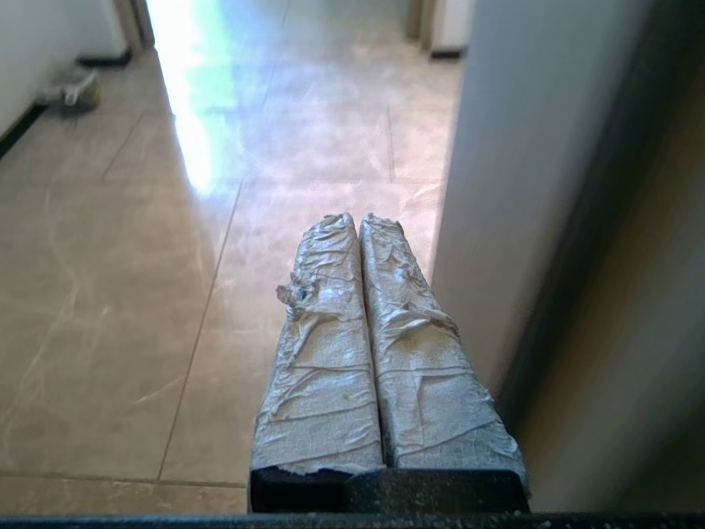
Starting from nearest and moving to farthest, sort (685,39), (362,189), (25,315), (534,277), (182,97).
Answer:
1. (685,39)
2. (534,277)
3. (25,315)
4. (362,189)
5. (182,97)

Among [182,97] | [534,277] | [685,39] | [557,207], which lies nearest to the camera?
[685,39]

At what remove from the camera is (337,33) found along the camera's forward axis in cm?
215.5

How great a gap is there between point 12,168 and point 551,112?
1.663 m

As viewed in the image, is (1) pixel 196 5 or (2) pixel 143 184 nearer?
(2) pixel 143 184

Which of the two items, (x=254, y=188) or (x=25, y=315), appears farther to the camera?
(x=254, y=188)

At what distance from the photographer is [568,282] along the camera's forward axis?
0.621 feet

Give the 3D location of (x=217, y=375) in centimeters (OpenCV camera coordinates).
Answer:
(-25.2, 20.7, 92.3)

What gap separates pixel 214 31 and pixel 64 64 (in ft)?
2.220

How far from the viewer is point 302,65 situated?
1919mm

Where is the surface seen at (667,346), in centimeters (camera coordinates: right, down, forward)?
(8.3, 2.2, 14.0)

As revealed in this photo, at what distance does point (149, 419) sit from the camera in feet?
2.811

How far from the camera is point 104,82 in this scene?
183.7 centimetres

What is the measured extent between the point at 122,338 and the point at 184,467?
32.2 centimetres

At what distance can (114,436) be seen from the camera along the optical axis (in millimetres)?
831

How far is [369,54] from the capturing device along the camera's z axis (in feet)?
6.505

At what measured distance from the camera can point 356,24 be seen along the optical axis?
2228 millimetres

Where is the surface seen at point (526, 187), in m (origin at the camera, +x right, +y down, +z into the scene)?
(0.069, -0.031, 0.207)

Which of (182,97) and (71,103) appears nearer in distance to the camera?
(71,103)

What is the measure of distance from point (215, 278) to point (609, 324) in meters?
1.015

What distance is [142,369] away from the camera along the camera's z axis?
0.928 metres

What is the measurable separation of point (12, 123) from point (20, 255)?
636 millimetres

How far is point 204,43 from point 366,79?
780mm
